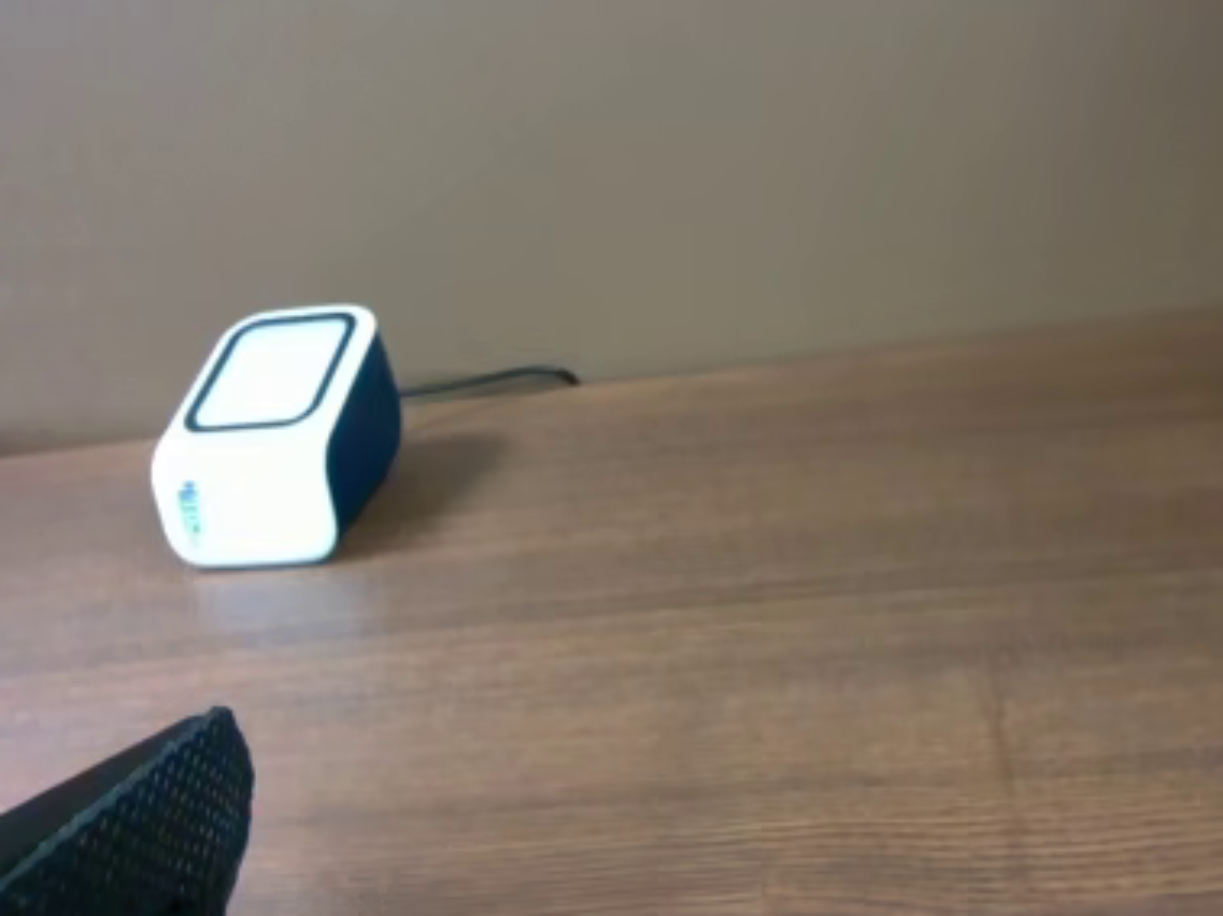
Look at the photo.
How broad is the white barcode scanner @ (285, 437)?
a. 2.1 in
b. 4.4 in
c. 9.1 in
b
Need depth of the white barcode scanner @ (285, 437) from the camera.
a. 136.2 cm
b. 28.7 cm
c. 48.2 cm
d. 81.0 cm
c
